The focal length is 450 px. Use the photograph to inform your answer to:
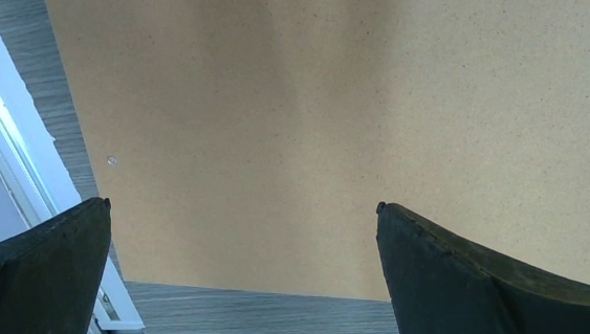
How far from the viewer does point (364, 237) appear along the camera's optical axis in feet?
0.78

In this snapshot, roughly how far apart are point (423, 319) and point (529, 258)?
155 mm

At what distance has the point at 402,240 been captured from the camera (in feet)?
0.42

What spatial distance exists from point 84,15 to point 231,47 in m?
0.06

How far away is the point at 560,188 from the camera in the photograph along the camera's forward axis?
21.5cm

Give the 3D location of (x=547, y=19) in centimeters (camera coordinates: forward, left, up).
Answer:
(17.3, -9.2, 5.4)

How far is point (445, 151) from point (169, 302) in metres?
0.19

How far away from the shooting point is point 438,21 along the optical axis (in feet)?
0.57

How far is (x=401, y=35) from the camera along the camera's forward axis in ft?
0.58

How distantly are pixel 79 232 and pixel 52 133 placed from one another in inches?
4.73

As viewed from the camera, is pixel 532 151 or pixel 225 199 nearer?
pixel 532 151

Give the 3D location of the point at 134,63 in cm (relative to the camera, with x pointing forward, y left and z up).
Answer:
(18.9, 7.0, 4.5)

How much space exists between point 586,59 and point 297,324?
20.5 cm

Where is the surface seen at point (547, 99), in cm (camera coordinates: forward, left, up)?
(19.1, -10.1, 2.7)

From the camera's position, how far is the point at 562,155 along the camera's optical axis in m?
0.20

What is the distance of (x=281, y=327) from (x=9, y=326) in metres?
0.22

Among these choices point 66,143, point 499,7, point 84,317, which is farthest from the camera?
point 66,143

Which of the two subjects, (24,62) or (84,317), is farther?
(24,62)

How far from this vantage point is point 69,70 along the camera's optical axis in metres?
0.19

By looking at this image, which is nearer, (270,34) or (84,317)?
(84,317)

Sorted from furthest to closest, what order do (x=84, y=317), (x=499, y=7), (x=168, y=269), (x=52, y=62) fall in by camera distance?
(x=168, y=269), (x=52, y=62), (x=499, y=7), (x=84, y=317)

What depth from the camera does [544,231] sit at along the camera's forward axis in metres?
0.23

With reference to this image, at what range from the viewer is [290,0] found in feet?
0.56
